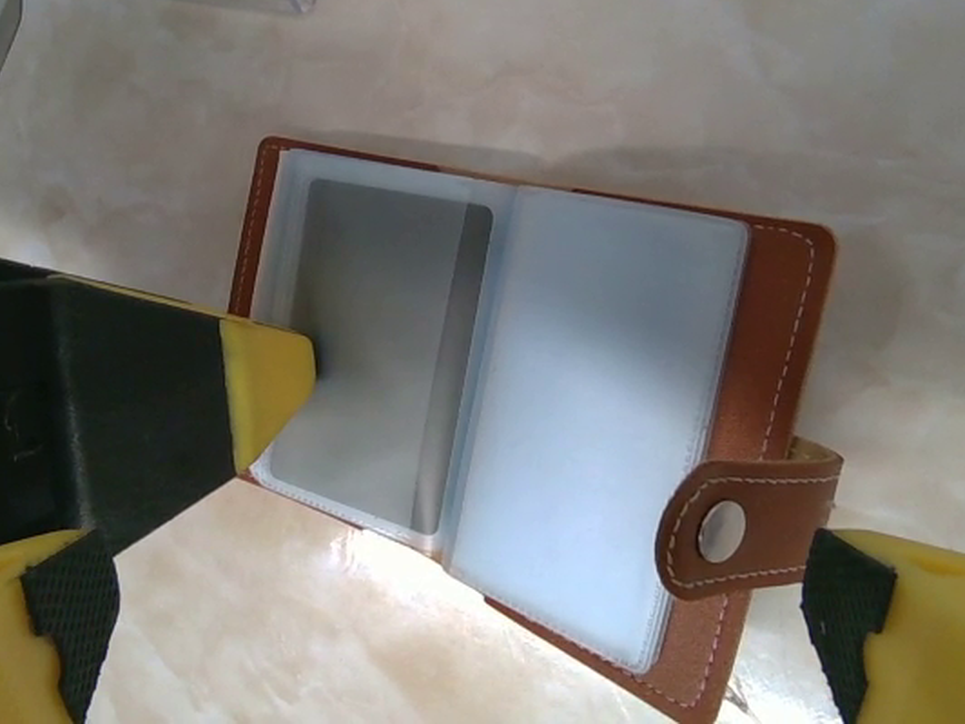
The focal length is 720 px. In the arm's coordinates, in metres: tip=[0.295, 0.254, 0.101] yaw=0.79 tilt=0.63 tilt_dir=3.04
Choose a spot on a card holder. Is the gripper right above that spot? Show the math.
Card holder: at (479, 244)
Spot straight below the gripper: (590, 467)
Gap right in the image ~ -0.029 m
Gap up in the image ~ 0.051 m
Image right, in the arm's axes = (cos(yaw), sin(yaw)) = (cos(0.79), sin(0.79)) = (0.704, 0.710)
Image up, in the arm's axes = (-sin(yaw), cos(yaw)) = (-0.710, 0.704)
Move = gap right * image right + gap up * image up = -0.029 * (0.704, 0.710) + 0.051 * (-0.710, 0.704) = (-0.057, 0.015) m
New position = tip + move = (0.295, 0.254) + (-0.057, 0.015) = (0.238, 0.269) m
Length of the move = sqrt((-0.057)**2 + 0.015**2) = 0.059 m
Lined up (within 0.02 m)? 0.059 >= 0.02, so no
